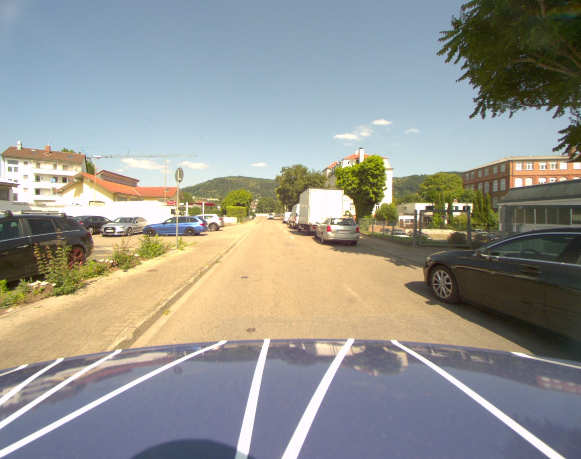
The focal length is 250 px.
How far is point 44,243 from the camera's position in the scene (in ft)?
16.3

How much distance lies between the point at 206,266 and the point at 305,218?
36.3ft

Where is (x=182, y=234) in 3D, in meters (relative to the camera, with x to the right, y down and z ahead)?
(-7.59, 0.37, 16.66)

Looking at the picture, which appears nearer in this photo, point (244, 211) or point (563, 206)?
point (563, 206)

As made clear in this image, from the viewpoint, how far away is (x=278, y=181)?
59.8 metres

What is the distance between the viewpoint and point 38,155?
47403mm

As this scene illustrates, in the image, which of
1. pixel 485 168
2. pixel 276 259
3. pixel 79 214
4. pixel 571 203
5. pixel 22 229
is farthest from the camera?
pixel 485 168

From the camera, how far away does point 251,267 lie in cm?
788

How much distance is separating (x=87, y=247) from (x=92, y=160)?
2966 inches

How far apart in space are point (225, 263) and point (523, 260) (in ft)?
24.1

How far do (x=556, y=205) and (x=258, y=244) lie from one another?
33.3m

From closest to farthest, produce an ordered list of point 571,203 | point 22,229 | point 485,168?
point 22,229
point 571,203
point 485,168

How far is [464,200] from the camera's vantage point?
226 ft

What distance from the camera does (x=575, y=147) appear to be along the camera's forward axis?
7538 mm

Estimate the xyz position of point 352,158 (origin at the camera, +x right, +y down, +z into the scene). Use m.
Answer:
(16.40, -19.09, 67.73)

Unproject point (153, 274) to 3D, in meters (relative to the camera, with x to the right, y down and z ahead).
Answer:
(-3.58, 1.18, 6.20)

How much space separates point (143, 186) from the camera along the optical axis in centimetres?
4878

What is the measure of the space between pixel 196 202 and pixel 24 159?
119ft

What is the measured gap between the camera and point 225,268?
772 centimetres

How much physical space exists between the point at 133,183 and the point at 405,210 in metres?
67.5

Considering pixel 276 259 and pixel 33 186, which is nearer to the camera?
pixel 276 259

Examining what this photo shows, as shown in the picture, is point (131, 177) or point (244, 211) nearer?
point (244, 211)

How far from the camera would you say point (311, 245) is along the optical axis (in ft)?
50.4
